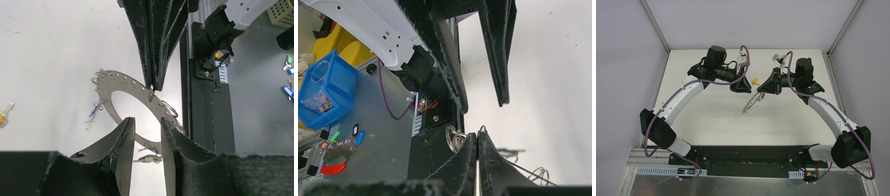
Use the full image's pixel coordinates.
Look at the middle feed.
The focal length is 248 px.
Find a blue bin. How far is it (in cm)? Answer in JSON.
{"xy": [329, 89], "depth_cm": 76.8}
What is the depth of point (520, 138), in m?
0.457
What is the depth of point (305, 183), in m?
0.740
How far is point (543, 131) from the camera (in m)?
0.442
